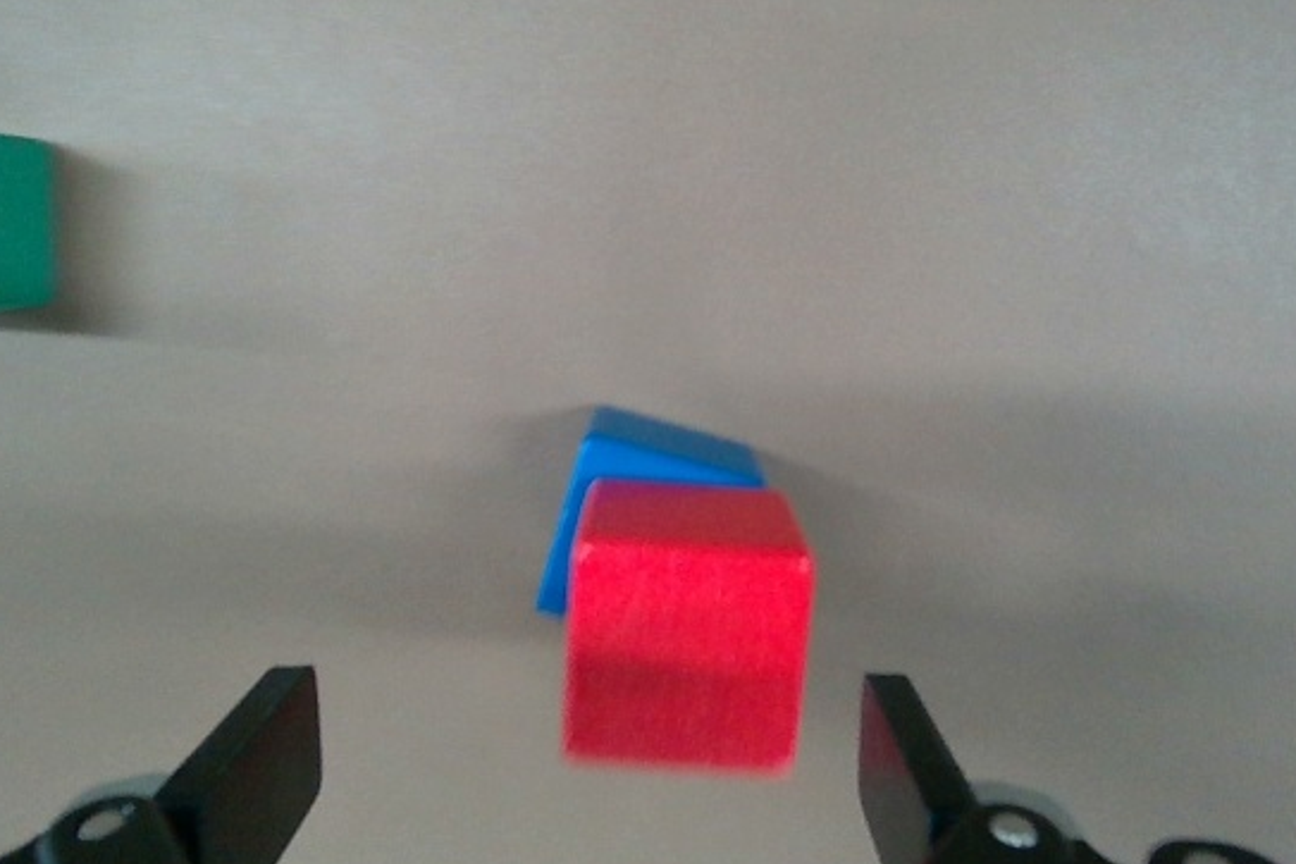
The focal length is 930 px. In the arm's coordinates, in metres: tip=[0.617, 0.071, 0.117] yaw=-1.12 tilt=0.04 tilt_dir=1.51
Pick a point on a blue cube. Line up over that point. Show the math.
Blue cube: pixel (624, 445)
Where the gripper would land: (604, 668)
Error right in the image ~ 0.000 m
Error up in the image ~ 0.030 m
Image right, in the arm's axes = (cos(yaw), sin(yaw)) = (cos(-1.12), sin(-1.12)) = (0.436, -0.900)
Image up, in the arm's axes = (-sin(yaw), cos(yaw)) = (0.900, 0.436)
Move = error right * image right + error up * image up = 0.000 * (0.436, -0.900) + 0.030 * (0.900, 0.436) = (0.027, 0.013) m
Goal = tip + move = (0.617, 0.071) + (0.027, 0.013) = (0.644, 0.084) m
Length of the move = sqrt(0.027**2 + 0.013**2) = 0.030 m
Already lined up (within 0.02 m)? 0.030 >= 0.02, so no
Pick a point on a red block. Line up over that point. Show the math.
Red block: pixel (693, 576)
Where the gripper would land: (604, 668)
Error right in the image ~ 0.016 m
Error up in the image ~ 0.018 m
Image right, in the arm's axes = (cos(yaw), sin(yaw)) = (cos(-1.12), sin(-1.12)) = (0.436, -0.900)
Image up, in the arm's axes = (-sin(yaw), cos(yaw)) = (0.900, 0.436)
Move = error right * image right + error up * image up = 0.016 * (0.436, -0.900) + 0.018 * (0.900, 0.436) = (0.023, -0.007) m
Goal = tip + move = (0.617, 0.071) + (0.023, -0.007) = (0.640, 0.064) m
Length of the move = sqrt(0.023**2 + (-0.007)**2) = 0.024 m
Already lined up (within 0.02 m)? 0.024 >= 0.02, so no
